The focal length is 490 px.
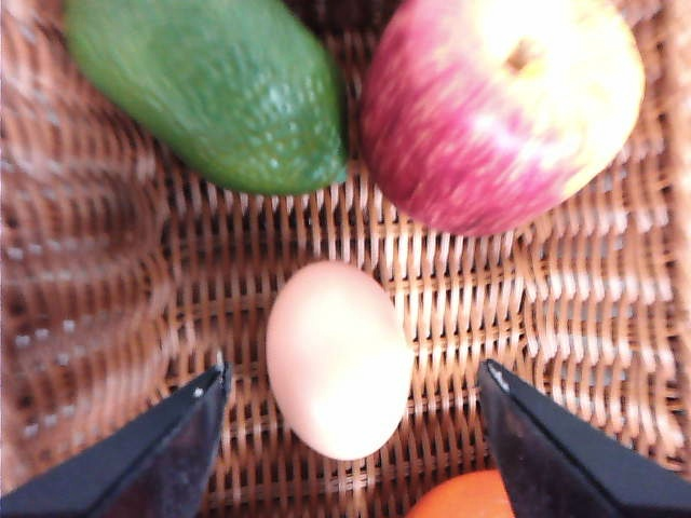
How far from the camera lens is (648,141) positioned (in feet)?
0.486

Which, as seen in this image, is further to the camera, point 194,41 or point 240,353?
point 240,353

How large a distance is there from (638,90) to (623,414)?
0.337 ft

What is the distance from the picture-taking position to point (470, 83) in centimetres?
11.0

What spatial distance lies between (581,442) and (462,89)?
7.6 cm

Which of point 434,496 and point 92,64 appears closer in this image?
point 92,64

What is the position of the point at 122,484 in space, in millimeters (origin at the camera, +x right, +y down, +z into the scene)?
(-37, 35, 76)

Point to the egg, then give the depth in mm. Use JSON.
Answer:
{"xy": [337, 359], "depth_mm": 138}

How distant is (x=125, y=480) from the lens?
0.077m

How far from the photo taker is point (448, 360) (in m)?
0.184

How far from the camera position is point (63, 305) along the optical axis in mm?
125

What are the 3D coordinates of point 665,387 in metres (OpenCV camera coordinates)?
(0.092, 0.039, 0.149)

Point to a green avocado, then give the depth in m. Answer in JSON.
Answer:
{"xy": [215, 93], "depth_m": 0.116}

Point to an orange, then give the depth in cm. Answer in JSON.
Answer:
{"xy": [464, 499], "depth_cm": 14.8}

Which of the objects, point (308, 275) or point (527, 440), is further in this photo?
point (308, 275)

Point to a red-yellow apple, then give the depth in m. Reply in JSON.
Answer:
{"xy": [497, 108], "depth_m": 0.109}

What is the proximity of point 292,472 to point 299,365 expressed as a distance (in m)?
0.058

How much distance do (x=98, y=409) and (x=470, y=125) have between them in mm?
121

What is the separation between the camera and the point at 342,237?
0.175 meters

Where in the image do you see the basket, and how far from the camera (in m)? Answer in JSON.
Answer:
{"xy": [97, 270], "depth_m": 0.136}

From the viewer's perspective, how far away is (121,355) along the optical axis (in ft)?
0.470

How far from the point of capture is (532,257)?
183 millimetres
